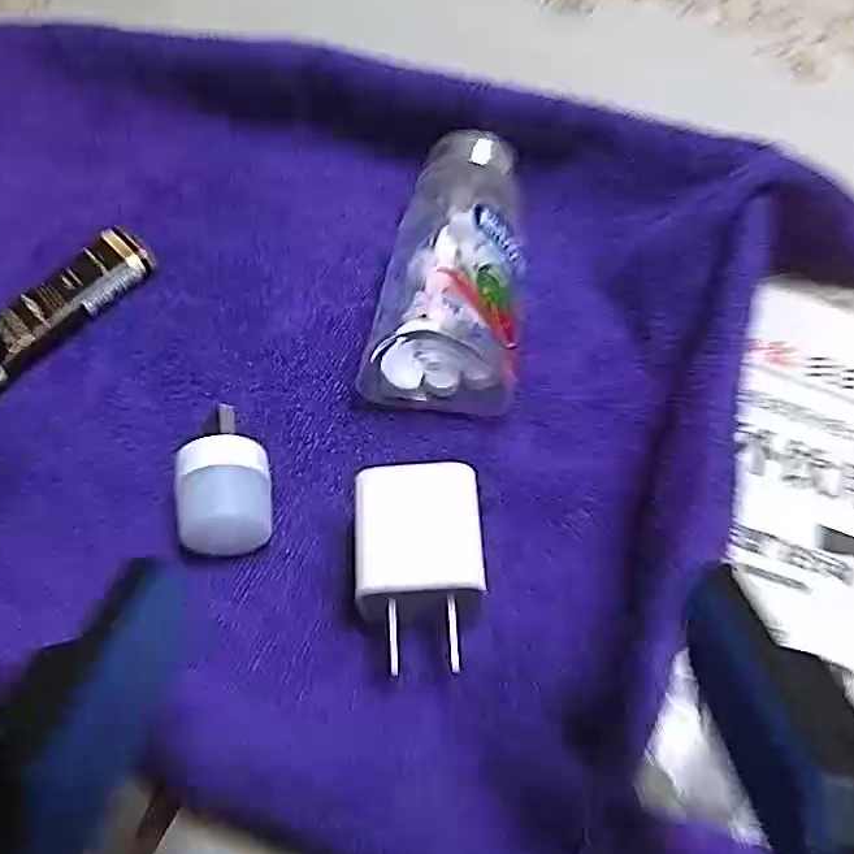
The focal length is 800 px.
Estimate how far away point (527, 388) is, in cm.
21.5
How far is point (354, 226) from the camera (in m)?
0.254
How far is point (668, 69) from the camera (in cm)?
31.7
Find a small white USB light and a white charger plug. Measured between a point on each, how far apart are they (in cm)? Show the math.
Small white USB light: pixel (224, 491), depth ≈ 17.6 cm
White charger plug: pixel (420, 529), depth ≈ 16.4 cm
Difference across the image ≈ 4.5 cm
Depth difference = 17.6 - 16.4 = 1.2 cm
Total distance = sqrt(difference across the image^2 + depth difference^2) = sqrt(4.5^2 + 1.2^2) = 4.7 cm
